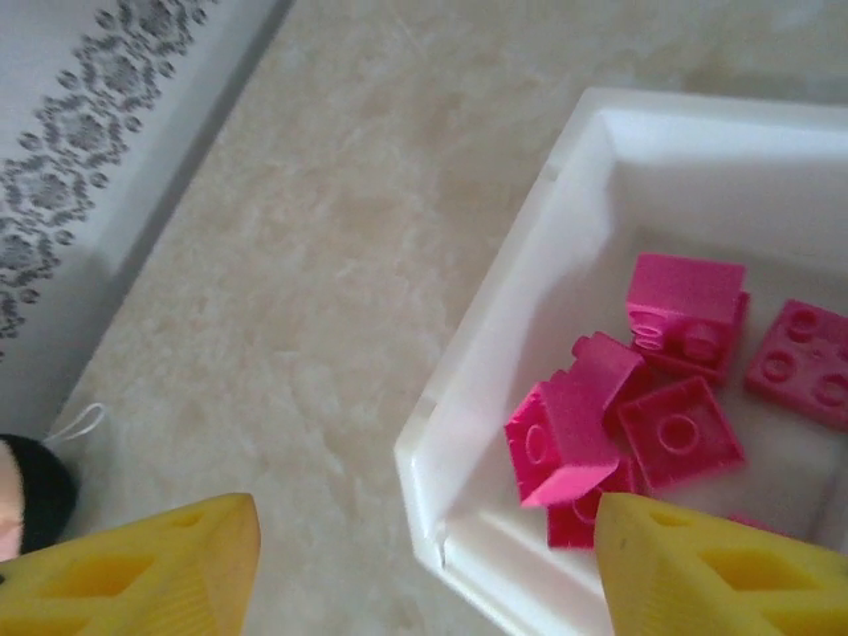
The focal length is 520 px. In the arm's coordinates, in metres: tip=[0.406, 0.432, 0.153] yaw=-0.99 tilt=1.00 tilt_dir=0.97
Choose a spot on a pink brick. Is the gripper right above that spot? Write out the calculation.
Pink brick: pixel (799, 365)
Where the gripper would land: (590, 543)
Gap right in the picture: about 0.075 m
Gap up in the picture: about 0.052 m
Picture right, in the arm's axes = (cos(yaw), sin(yaw)) = (cos(-0.99), sin(-0.99)) = (0.549, -0.836)
Picture up, in the arm's axes = (-sin(yaw), cos(yaw)) = (0.836, 0.549)
Move = gap right * picture right + gap up * picture up = 0.075 * (0.549, -0.836) + 0.052 * (0.836, 0.549) = (0.085, -0.034) m
Goal = tip + move = (0.406, 0.432) + (0.085, -0.034) = (0.491, 0.398) m
Length of the move = sqrt(0.085^2 + (-0.034)^2) = 0.092 m
Lined up (within 0.02 m)? 0.092 >= 0.02, so no
